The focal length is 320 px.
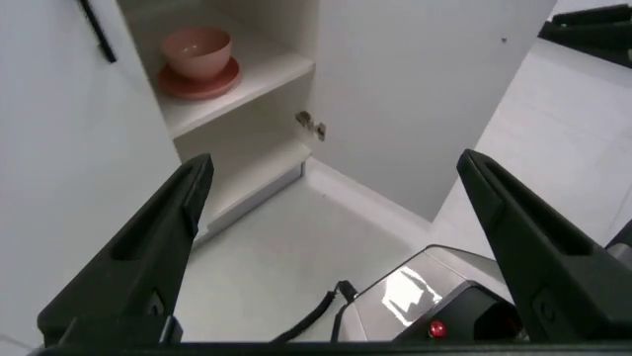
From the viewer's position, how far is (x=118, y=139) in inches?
19.73

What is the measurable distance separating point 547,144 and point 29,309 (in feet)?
5.121

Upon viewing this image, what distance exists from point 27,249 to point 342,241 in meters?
0.675

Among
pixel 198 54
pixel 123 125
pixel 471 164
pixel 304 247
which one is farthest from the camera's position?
pixel 304 247

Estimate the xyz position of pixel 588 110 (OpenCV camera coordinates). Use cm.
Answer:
(114.1, -31.5, 135.4)

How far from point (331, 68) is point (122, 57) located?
431 millimetres

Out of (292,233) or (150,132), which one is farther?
(292,233)

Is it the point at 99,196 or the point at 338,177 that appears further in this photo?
the point at 338,177

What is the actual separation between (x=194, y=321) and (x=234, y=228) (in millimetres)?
258

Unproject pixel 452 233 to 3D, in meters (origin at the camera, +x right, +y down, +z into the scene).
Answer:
(0.407, 0.146, 0.966)

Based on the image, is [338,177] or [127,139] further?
[338,177]

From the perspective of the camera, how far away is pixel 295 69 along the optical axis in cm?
73.9

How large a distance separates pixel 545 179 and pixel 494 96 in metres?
0.750

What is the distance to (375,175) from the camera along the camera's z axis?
854mm

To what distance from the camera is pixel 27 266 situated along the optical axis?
0.513 metres

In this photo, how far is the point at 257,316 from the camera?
2.563 feet

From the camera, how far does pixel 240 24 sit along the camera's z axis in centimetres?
87.1

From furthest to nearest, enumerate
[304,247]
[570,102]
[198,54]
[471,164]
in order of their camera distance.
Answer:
[570,102] → [304,247] → [198,54] → [471,164]

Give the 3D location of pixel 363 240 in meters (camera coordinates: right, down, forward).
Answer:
(0.136, 0.160, 0.929)

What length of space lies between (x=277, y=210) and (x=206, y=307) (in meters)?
0.323

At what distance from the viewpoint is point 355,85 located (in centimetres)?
72.0

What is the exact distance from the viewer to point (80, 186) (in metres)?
0.500

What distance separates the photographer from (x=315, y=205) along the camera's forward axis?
0.987 m
